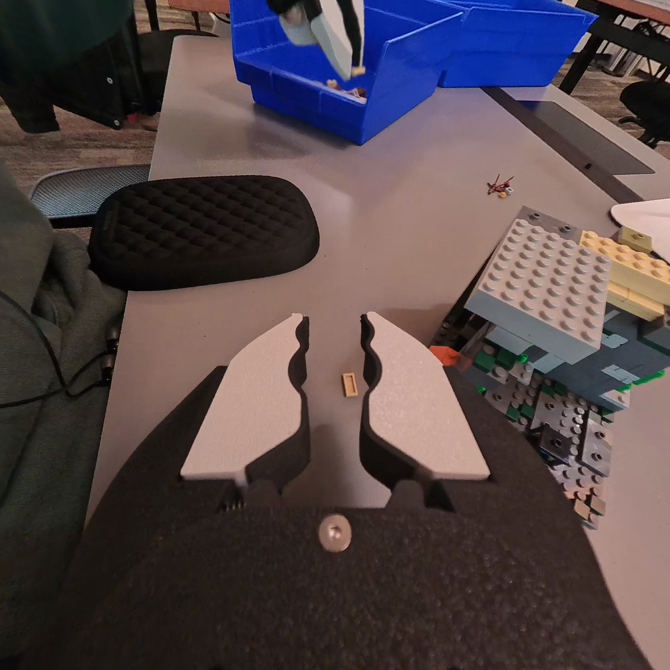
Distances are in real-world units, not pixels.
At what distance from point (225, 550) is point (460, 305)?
200 millimetres

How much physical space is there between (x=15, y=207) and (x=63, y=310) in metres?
0.064

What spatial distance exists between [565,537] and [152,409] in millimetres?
195

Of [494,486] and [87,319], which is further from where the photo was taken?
[87,319]

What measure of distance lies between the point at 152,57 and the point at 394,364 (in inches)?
57.47

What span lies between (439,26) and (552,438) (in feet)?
1.632

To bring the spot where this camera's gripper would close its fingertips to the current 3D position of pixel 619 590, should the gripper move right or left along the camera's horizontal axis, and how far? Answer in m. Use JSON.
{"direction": "right", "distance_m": 0.148}

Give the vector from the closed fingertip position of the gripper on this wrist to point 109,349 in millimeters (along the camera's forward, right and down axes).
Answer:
(50, -156, 19)

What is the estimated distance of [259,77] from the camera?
360 millimetres

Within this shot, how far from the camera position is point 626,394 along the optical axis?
18.9 cm

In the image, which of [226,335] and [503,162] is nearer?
[226,335]

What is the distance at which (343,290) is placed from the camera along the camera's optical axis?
0.780 ft

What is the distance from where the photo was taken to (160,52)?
99.3 cm

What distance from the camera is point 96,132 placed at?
1.637m

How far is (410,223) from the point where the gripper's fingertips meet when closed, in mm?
205

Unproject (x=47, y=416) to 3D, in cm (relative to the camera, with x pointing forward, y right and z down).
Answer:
(14.7, -15.0, 4.3)

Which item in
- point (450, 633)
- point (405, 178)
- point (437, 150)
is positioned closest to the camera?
point (450, 633)

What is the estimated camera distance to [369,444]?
0.071 m

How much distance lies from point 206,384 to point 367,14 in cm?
68.4

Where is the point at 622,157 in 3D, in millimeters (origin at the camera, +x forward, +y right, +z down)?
(439, 449, -278)

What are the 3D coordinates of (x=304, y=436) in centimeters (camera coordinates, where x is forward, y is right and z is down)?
(7.4, -0.8, 2.6)

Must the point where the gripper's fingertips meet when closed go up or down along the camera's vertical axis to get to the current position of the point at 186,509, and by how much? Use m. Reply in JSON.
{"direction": "down", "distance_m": 0.044}

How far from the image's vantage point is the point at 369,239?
277 mm

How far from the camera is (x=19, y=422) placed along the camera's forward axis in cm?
13.4

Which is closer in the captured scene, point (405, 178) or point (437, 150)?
point (405, 178)

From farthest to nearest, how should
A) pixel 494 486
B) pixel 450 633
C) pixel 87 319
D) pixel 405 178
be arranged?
1. pixel 405 178
2. pixel 87 319
3. pixel 494 486
4. pixel 450 633

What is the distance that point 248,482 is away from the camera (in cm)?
6.3
